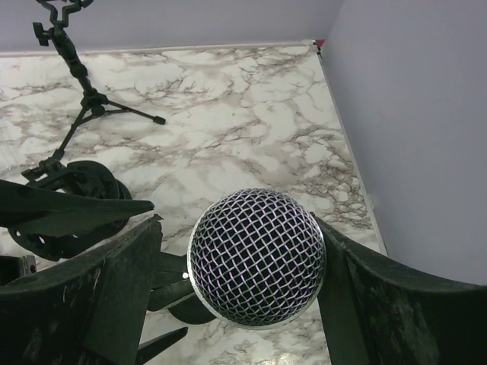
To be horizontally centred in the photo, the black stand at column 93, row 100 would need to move right.
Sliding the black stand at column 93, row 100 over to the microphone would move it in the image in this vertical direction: down.
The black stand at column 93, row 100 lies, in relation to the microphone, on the left side of it in the image.
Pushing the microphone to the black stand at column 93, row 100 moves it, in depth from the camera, farther
